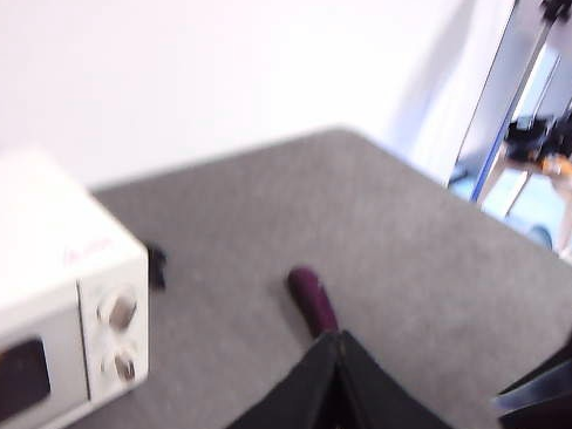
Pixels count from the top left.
To be in line with the oven at (34, 299), the fingertips should slide 230 millimeters left.
The along-axis distance from the fingertips to the oven at (34, 299) works out to 261 millimeters.
